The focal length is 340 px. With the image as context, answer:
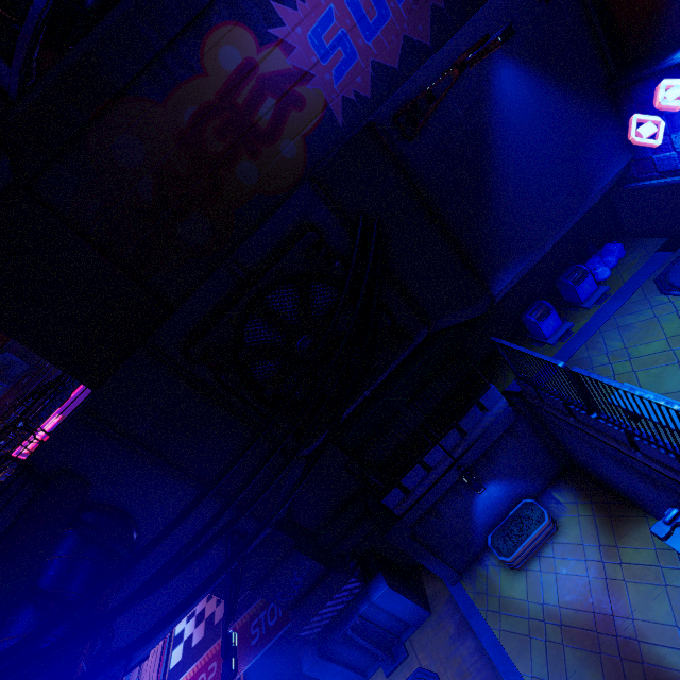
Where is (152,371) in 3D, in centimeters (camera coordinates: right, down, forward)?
(-460, 77, 834)

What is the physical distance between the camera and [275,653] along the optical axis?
51.9ft

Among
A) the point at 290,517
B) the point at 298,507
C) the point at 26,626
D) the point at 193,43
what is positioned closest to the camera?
the point at 26,626

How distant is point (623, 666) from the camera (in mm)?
8609

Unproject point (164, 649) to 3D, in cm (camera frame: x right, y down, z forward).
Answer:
(-1082, 1906, 2092)

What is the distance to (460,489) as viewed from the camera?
11359 mm

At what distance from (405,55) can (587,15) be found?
4208mm

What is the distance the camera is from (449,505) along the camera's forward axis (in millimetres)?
11414

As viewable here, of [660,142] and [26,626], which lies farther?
[660,142]

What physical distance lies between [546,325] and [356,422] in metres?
7.24

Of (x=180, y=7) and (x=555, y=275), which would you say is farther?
(x=555, y=275)

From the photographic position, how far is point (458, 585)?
12.3 meters

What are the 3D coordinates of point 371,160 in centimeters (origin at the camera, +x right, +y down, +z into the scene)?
(72, -409, 777)

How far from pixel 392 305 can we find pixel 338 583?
9.51m

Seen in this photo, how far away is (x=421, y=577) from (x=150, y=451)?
11758 millimetres

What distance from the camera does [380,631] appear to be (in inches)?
470

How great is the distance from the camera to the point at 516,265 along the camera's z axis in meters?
9.21

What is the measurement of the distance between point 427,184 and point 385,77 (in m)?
3.90

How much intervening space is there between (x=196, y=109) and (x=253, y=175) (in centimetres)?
189

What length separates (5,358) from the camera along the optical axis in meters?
51.7

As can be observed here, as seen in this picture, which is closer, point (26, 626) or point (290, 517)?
point (26, 626)

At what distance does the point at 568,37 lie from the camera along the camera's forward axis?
7.95 metres

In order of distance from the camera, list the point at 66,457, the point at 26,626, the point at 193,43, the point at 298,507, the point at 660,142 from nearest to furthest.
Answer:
the point at 26,626 → the point at 66,457 → the point at 193,43 → the point at 660,142 → the point at 298,507
